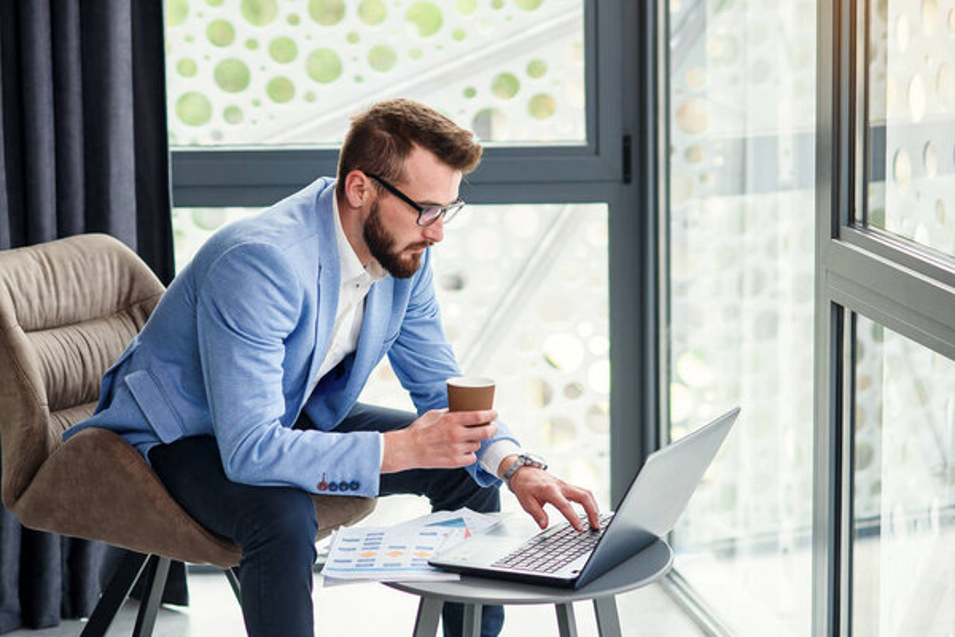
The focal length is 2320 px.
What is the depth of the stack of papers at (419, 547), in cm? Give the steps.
Opposite edges: (328, 543), (499, 521)
Actual span ≈ 28.9 cm
Span in the image = √((499 − 328)² + (543 − 521)²) = 172 px
Distance = focal length × actual span ÷ span in the image = 2320 × 28.9 ÷ 172 = 389.8 cm
